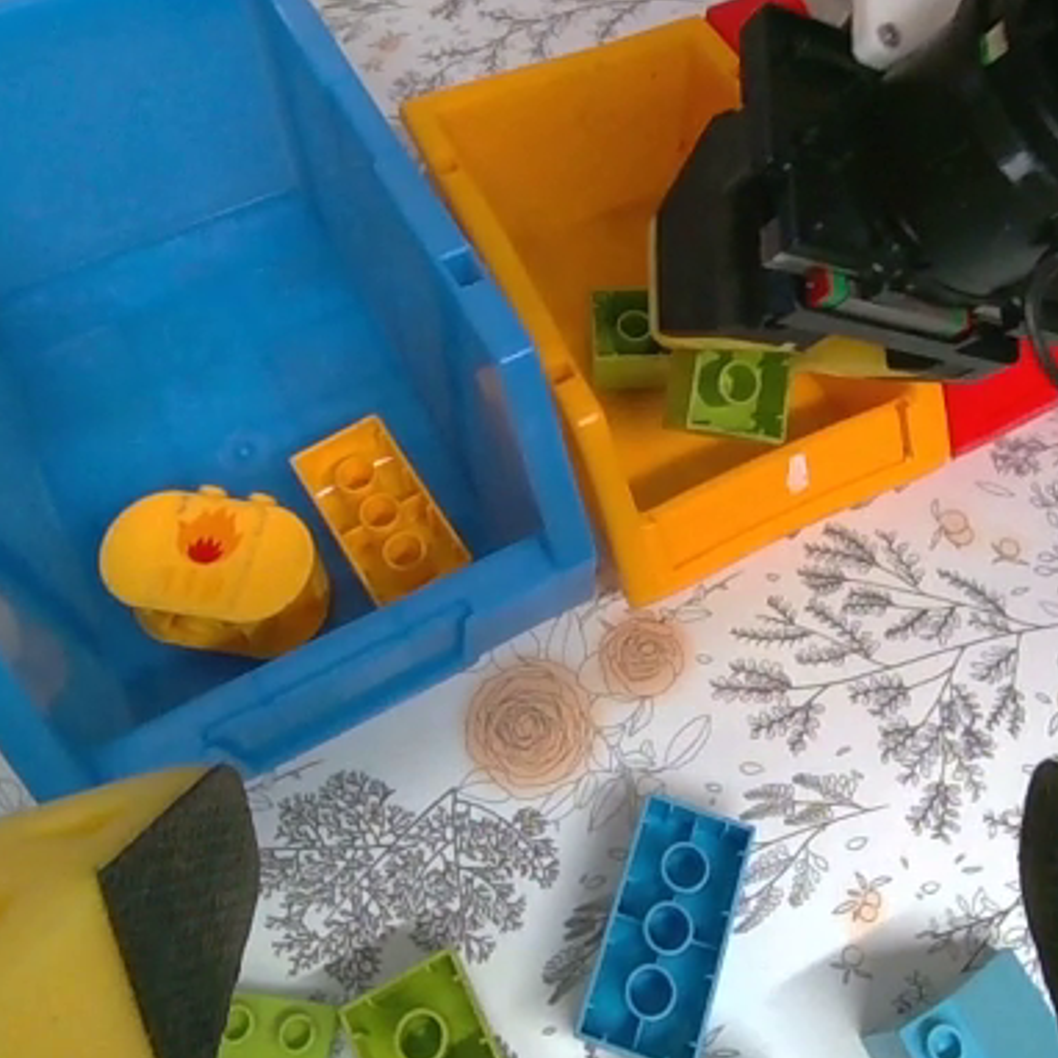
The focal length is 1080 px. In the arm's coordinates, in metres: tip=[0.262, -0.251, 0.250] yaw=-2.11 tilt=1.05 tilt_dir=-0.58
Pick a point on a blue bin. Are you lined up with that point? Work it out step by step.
Blue bin: pixel (137, 170)
Going straight down, the gripper lands at: (580, 1035)
Offset right in the picture ≈ -0.167 m
Offset up in the picture ≈ 0.274 m
Picture right, in the arm's axes = (cos(yaw), sin(yaw)) = (cos(-2.11), sin(-2.11)) = (-0.513, -0.858)
Picture up, in the arm's axes = (-sin(yaw), cos(yaw)) = (0.858, -0.513)
Move = offset right × picture right + offset up × picture up = -0.167 × (-0.513, -0.858) + 0.274 × (0.858, -0.513) = (0.321, 0.003) m
New position = tip + move = (0.262, -0.251) + (0.321, 0.003) = (0.583, -0.248) m
Distance to move = √(0.321² + 0.003²) = 0.321 m
Lined up (within 0.02 m)? 0.321 ≥ 0.02, so no
